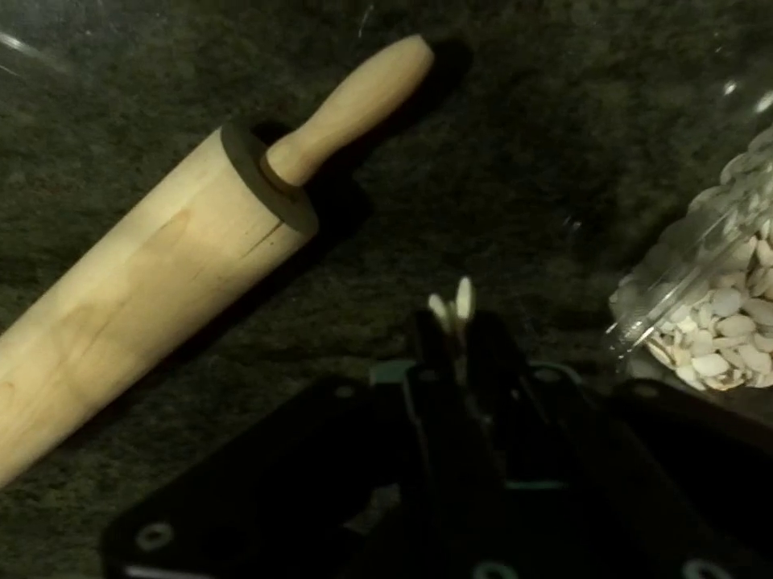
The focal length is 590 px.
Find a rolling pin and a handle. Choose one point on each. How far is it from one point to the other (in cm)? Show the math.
Rolling pin: at (221, 222), depth ≈ 24.2 cm
Handle: at (375, 89), depth ≈ 23.5 cm
Difference across the image ≈ 8.1 cm
Depth difference = 24.2 − 23.5 = 0.7 cm
Distance = √(difference across the image² + depth difference²) = √(8.1² + 0.7²) = 8.1 cm
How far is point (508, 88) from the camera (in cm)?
27.3
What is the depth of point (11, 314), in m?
0.339
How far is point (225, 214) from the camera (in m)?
0.240
